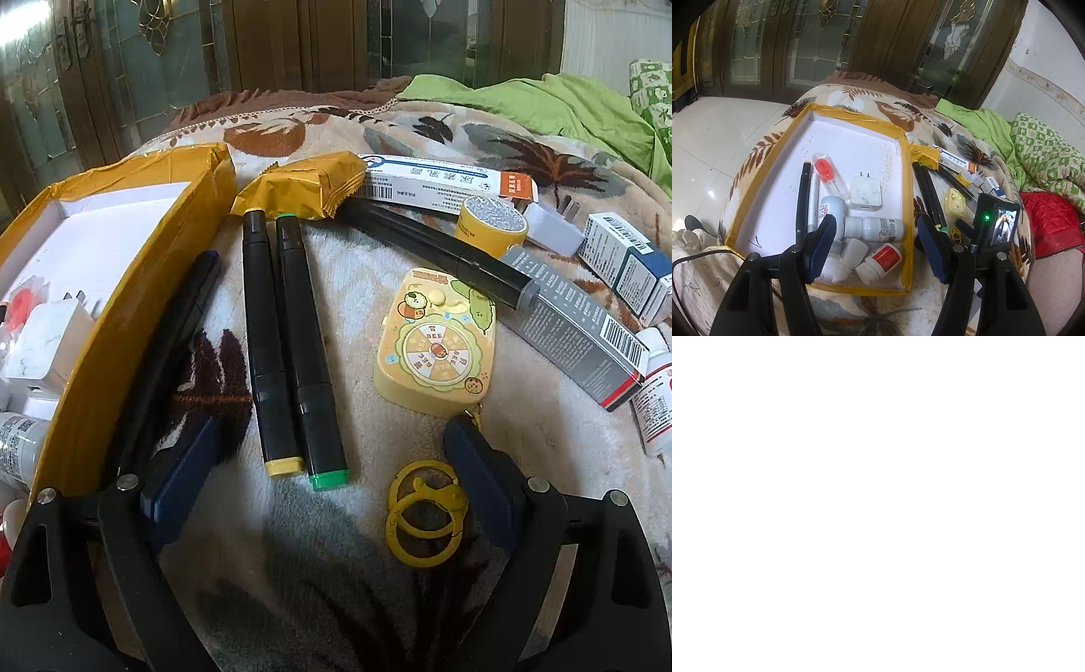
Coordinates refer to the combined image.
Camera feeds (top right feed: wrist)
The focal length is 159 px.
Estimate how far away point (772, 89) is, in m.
0.979
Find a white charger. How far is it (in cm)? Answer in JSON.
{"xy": [865, 193], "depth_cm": 23.4}
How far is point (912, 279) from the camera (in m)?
0.191
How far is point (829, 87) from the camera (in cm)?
47.4
